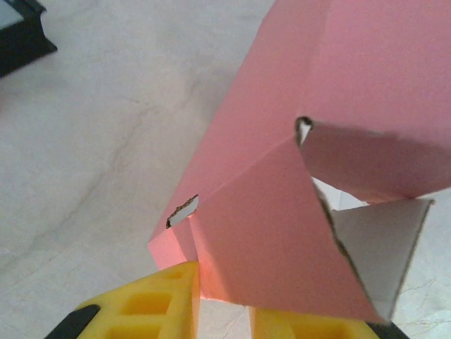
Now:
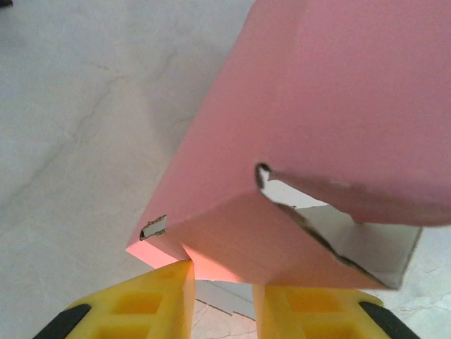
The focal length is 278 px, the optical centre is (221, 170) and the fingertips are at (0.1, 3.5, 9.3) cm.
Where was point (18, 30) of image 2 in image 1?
[62, 71]
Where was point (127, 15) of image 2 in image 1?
[154, 50]
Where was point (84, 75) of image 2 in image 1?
[119, 109]
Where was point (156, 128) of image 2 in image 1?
[182, 154]
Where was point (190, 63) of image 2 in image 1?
[211, 91]
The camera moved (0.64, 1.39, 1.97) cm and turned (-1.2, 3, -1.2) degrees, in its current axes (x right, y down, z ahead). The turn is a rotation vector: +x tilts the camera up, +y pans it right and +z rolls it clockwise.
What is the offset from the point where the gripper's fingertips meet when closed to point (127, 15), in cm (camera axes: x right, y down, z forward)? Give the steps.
Same point in image 1: (154, 50)
Lens distortion: small
With the camera's turn undone = (154, 50) rotated by (1.2, -3, 1.2) degrees = (140, 40)
Disparity in y = 40 - 15 = 25 px
Pixels from centre = 40 - 170 = -130 px
Depth = (focal length * move down - pixels from centre * move ahead) / disparity = (278 * 1.39 - (-130) * 1.97) / 25 = (386.42 - (-256.1)) / 25 = 642.52 / 25 = 25.7 cm
Right of the camera ~ -8.8 cm
Down from the camera ~ -14.5 cm
Offset = (right, down, depth) - fingertips = (-8.8, -14.5, 25.7) - (0.1, 3.5, 9.3) = (-8.9, -18.0, 16.4) cm
Between the fingers? no
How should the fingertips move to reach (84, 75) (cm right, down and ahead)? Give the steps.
Same point in image 1: (119, 109)
Lens distortion: small
With the camera's turn undone = (119, 109) rotated by (1.2, -3, 1.2) degrees = (103, 99)
Disparity in y = 99 - 75 = 24 px
Pixels from centre = 99 - 170 = -71 px
Depth = (focal length * move down - pixels from centre * move ahead) / disparity = (278 * 1.39 - (-71) * 1.97) / 24 = (386.42 - (-139.87)) / 24 = 526.29 / 24 = 21.9 cm
Right of the camera = (x - centre x) * depth / focal length = (84 - 221) * 21.9 / 278 = -10.8 cm
Down from the camera = (y - centre y) * depth / focal length = (75 - 170) * 21.9 / 278 = -7.5 cm
Offset = (right, down, depth) - fingertips = (-10.8, -7.5, 21.9) - (0.1, 3.5, 9.3) = (-10.9, -11.0, 12.6) cm
Between the fingers? no
